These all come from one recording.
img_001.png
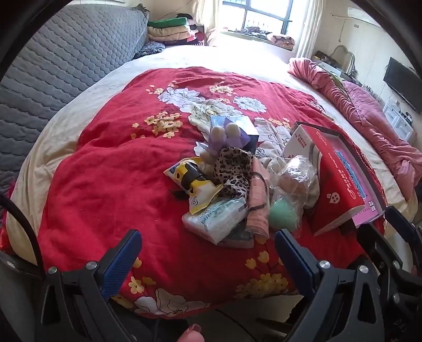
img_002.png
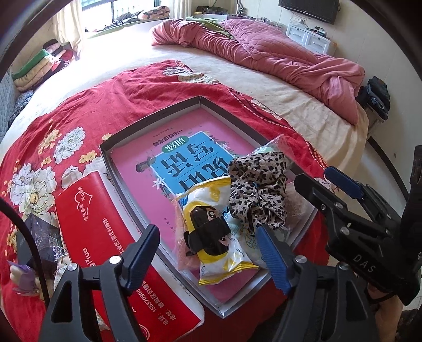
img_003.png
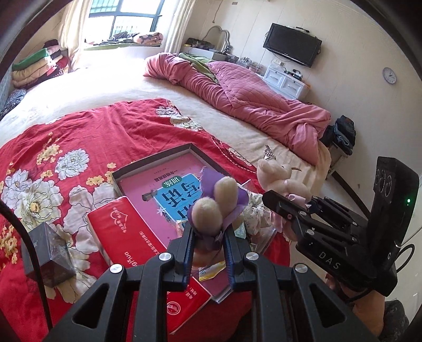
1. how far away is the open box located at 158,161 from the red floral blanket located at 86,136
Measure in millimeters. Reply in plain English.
approx 258 mm
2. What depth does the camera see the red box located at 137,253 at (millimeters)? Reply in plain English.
159 mm.
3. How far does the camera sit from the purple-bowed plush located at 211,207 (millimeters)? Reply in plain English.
99 mm from the camera.
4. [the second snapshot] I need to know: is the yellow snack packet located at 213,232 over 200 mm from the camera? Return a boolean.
false
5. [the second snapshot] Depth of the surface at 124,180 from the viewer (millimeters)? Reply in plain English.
The depth is 220 mm.
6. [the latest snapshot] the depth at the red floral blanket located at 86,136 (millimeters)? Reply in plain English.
364 mm.
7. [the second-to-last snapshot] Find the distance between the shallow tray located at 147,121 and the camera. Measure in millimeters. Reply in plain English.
I'd say 262 mm.
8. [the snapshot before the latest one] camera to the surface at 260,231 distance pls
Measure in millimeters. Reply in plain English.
I'd say 110 mm.
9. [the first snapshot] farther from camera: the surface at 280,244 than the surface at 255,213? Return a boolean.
false
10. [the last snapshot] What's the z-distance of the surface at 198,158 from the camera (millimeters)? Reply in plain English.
418 mm, roughly.
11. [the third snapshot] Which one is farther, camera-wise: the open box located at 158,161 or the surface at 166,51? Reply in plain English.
The farther one is the surface at 166,51.
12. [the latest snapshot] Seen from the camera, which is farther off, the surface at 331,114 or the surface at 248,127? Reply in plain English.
That would be the surface at 331,114.
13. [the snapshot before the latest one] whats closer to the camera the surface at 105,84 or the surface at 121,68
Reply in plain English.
The surface at 105,84 is the nearer one.
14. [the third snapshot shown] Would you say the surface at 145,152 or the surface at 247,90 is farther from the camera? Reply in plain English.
The surface at 247,90 is further away.
